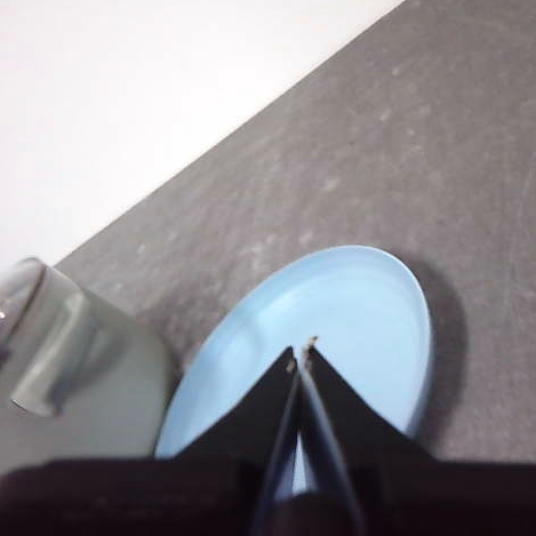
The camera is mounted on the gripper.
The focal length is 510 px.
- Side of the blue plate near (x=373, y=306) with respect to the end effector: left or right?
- right
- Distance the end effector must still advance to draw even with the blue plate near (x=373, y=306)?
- The blue plate near (x=373, y=306) is 17.0 cm ahead.
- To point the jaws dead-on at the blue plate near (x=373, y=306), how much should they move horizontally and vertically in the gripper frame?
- It's 4.5 cm to the right and 6.9 cm down.
